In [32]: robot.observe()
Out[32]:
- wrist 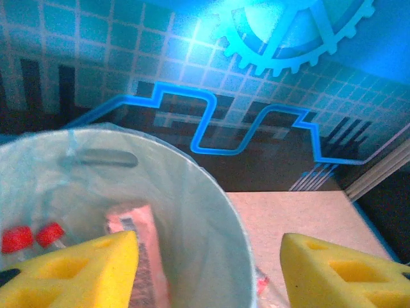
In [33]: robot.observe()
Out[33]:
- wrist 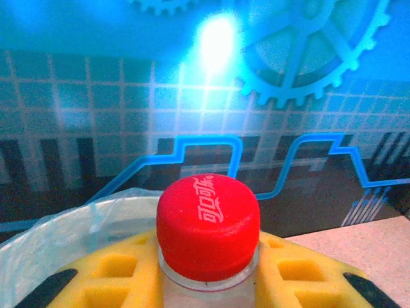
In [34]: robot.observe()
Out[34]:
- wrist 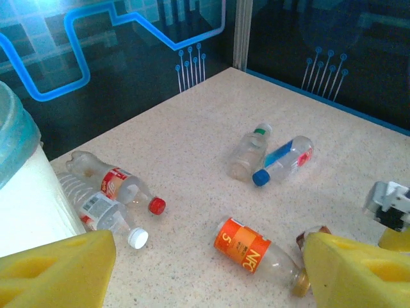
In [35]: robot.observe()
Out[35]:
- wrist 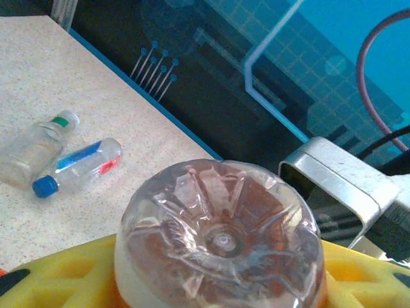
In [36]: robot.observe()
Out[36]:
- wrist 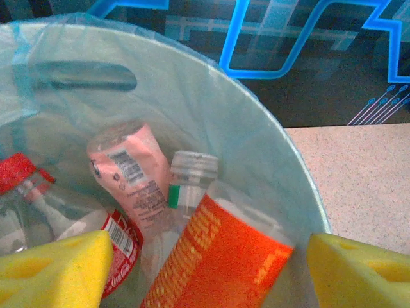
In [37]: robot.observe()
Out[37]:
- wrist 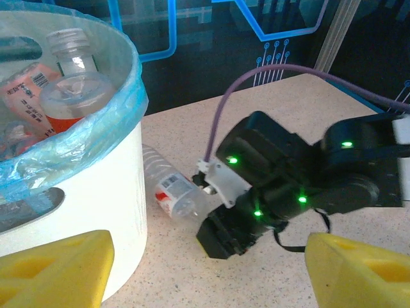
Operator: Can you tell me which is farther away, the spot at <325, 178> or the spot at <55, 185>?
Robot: The spot at <325, 178>.
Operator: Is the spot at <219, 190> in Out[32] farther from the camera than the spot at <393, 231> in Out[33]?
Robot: Nope.
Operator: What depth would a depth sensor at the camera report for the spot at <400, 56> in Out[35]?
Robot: Approximately 0.496 metres.
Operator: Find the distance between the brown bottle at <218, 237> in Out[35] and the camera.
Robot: Approximately 0.064 metres.
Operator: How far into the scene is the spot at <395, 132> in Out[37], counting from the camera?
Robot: Approximately 0.210 metres.
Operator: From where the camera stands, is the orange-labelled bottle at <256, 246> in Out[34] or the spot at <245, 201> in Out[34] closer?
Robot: The orange-labelled bottle at <256, 246> in Out[34].
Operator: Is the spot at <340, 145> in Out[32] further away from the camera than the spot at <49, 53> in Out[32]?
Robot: Yep.
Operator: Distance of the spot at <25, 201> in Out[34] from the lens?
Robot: Approximately 0.234 metres.
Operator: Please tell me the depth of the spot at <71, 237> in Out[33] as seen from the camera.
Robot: Approximately 0.218 metres.
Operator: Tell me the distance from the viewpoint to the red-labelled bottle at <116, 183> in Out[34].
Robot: Approximately 0.471 metres.
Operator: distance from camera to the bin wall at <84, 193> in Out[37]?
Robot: Approximately 0.196 metres.
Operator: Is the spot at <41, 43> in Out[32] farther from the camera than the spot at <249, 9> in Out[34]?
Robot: Nope.
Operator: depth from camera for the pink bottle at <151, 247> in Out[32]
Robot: Approximately 0.309 metres.
